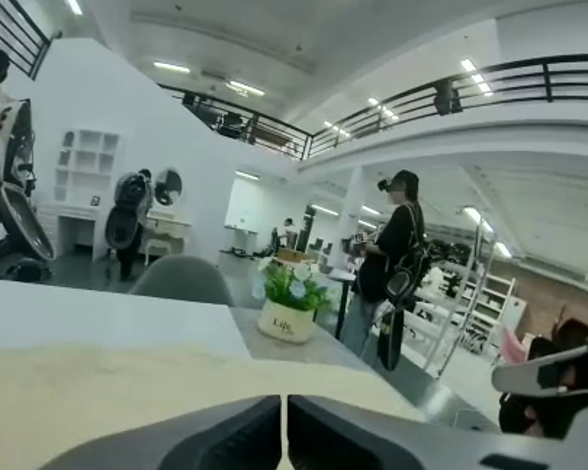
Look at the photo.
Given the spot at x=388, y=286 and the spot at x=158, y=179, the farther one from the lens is the spot at x=158, y=179.
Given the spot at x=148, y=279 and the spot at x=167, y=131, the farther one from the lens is the spot at x=167, y=131.
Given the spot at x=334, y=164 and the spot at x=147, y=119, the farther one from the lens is the spot at x=334, y=164.
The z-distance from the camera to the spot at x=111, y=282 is 203 cm.
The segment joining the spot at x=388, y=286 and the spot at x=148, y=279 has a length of 131 cm.
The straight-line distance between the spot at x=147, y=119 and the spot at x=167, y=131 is 39 cm.
